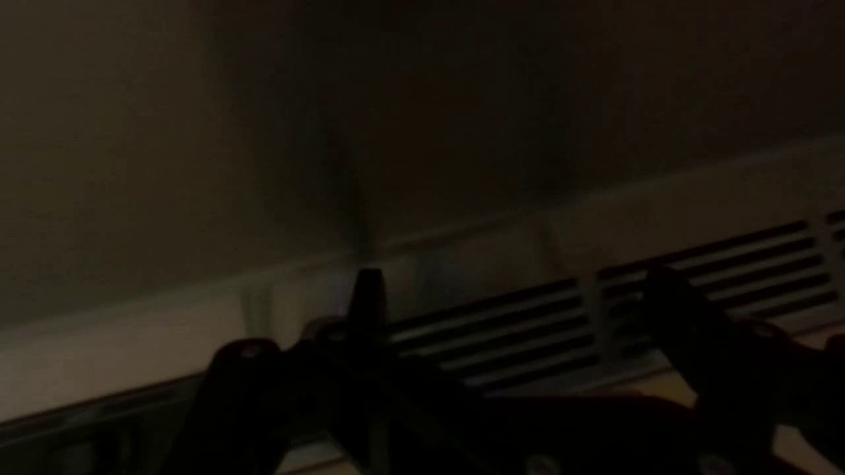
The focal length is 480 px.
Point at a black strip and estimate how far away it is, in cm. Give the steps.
Location: (790, 228)
Edge pixels: (598, 275), (807, 224)
Size in pixels = √((807 − 598)² + (275 − 224)²) = 215 px
Physical size ≈ 8.0 cm
Depth = focal length × physical size ÷ size in pixels = 480 × 8.0 ÷ 215 = 17.9 cm
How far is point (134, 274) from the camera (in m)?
0.15
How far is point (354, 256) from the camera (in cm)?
16.7
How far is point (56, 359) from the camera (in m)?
0.16
